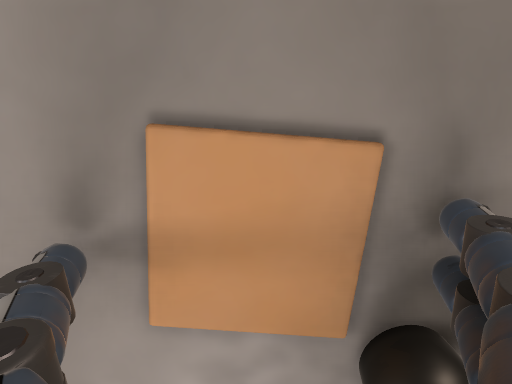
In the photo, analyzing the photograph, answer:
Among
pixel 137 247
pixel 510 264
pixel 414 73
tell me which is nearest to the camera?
pixel 510 264

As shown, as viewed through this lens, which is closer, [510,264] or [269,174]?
[510,264]

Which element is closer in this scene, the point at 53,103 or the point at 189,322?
the point at 53,103

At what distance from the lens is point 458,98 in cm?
12.3

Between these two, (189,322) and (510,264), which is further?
(189,322)

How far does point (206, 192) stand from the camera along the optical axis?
12.9cm

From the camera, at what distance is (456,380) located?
129 millimetres

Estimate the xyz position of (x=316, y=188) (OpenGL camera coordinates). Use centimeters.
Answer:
(2.3, 0.1, -12.8)

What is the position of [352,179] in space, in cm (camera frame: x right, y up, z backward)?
(3.7, 0.5, -12.7)

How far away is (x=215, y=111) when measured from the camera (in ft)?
0.408

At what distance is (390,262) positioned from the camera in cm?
14.4

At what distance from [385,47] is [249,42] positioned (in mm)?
48

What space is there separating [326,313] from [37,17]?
0.159 meters

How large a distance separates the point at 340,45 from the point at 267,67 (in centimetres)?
2.7

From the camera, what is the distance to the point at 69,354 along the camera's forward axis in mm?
158

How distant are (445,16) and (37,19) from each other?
0.142 meters

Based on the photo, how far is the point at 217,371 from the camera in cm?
16.2

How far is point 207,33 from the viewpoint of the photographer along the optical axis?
0.116 m

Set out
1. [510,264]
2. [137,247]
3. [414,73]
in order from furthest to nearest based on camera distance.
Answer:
[137,247] → [414,73] → [510,264]

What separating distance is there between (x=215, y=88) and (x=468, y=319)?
110 millimetres

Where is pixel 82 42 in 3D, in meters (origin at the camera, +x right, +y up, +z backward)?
(-0.061, 0.053, -0.117)

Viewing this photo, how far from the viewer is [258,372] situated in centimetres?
16.2

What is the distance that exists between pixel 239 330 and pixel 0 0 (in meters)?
0.155
